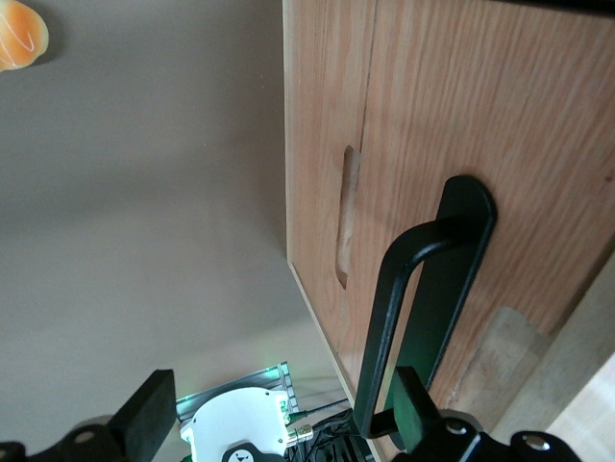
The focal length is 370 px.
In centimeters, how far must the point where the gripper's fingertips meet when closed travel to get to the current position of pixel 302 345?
47.0

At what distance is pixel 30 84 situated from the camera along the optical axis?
0.291m

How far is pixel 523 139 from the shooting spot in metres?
0.122

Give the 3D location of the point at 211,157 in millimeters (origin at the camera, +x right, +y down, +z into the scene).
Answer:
(-100, -80, 375)

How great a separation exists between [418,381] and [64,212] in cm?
36.4

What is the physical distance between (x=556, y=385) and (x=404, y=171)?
113mm

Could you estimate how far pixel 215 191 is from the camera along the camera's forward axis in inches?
15.70

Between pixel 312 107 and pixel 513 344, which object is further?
pixel 312 107

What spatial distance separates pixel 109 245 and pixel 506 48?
0.396 metres

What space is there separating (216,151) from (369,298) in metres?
0.217

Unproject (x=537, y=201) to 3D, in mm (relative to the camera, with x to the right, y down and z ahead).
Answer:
(74, -11, 121)

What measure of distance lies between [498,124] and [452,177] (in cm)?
2.9

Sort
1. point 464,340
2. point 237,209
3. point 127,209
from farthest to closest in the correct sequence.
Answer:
point 237,209 > point 127,209 > point 464,340

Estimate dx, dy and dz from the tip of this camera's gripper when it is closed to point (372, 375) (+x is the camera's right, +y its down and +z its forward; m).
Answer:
(0.045, 0.021, 0.034)

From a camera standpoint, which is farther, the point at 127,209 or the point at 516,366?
the point at 127,209

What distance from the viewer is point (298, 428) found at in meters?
0.667

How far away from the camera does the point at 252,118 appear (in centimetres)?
36.7

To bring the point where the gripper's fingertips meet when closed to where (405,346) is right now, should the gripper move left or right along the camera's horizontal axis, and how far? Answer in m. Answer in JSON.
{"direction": "right", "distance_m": 0.068}

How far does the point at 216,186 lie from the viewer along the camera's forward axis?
15.57 inches

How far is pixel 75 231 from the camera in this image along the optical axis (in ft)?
1.222

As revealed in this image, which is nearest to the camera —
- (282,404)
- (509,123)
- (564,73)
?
(564,73)

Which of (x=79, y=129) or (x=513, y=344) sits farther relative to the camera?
(x=79, y=129)

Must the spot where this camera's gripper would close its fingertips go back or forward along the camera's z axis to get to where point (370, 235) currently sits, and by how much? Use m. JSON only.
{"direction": "forward", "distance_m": 0.081}

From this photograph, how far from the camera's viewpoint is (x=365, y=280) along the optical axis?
10.42 inches

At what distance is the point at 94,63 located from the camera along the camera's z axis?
0.297 m

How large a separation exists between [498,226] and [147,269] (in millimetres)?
388

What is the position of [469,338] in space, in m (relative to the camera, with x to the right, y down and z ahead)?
(0.072, 0.046, 0.169)
